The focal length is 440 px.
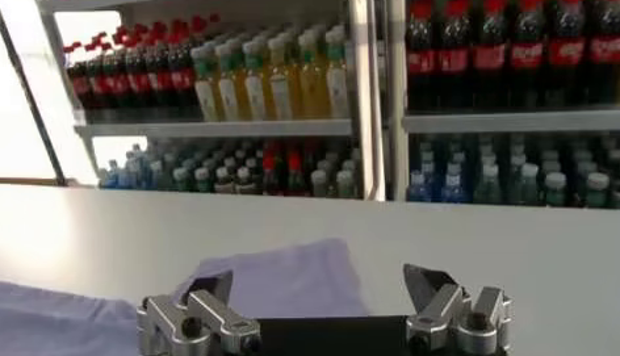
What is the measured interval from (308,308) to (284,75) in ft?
2.56

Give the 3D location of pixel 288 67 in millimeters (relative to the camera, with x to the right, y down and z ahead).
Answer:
(-53, -268, 1064)

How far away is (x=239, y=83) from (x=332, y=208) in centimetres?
68.7

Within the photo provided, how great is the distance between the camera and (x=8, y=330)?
394 mm

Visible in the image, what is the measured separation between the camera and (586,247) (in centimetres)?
39.5

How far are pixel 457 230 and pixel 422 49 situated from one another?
595 millimetres

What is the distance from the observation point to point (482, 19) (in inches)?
35.57

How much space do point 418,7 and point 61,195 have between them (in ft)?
2.55

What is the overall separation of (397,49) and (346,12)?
0.18m

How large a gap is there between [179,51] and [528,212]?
0.96 metres

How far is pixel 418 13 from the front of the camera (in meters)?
0.93

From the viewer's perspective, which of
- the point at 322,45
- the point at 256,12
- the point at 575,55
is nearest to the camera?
the point at 575,55

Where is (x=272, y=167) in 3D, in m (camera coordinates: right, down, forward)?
(-0.101, -0.028, 1.176)

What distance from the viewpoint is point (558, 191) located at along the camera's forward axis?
949mm

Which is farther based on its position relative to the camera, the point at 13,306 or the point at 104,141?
the point at 104,141

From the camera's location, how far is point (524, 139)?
1.11 metres

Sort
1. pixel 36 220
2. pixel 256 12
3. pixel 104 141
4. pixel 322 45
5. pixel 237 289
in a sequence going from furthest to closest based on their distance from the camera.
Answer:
pixel 104 141 → pixel 256 12 → pixel 322 45 → pixel 36 220 → pixel 237 289

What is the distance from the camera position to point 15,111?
226.0 centimetres

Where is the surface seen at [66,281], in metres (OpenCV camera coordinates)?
(-0.258, 0.110, 0.455)

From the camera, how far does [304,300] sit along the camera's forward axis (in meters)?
0.38

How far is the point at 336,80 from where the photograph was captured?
1024mm

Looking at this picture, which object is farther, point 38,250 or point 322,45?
point 322,45

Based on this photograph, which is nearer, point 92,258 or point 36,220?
point 92,258
